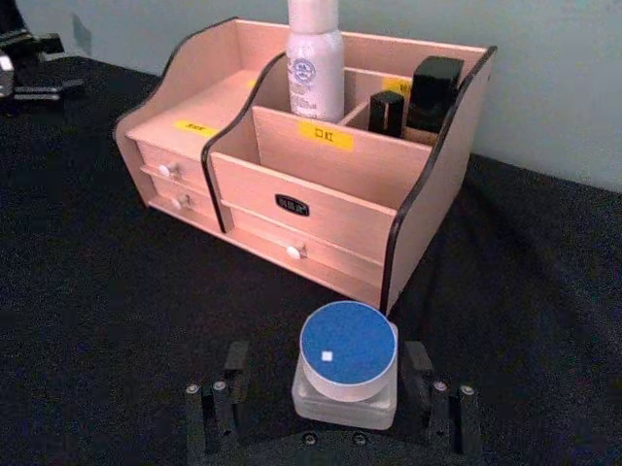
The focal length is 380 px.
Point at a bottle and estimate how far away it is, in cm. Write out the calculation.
Pixel: (316, 41)
Opposite edges: (288, 61), (343, 61)
Size in the image = 343 - 288 = 55 px
Real size ≈ 4.2 cm
Depth = focal length · real size / size in the image = 380 · 4.2 / 55 = 29.0 cm
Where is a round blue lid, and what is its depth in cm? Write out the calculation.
Pixel: (348, 344)
Opposite edges: (300, 342), (396, 342)
Size in the image = 396 - 300 = 96 px
Real size ≈ 5.3 cm
Depth = focal length · real size / size in the image = 380 · 5.3 / 96 = 21.0 cm
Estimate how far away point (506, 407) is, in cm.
23.3
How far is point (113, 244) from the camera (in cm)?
36.7
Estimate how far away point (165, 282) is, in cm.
32.8
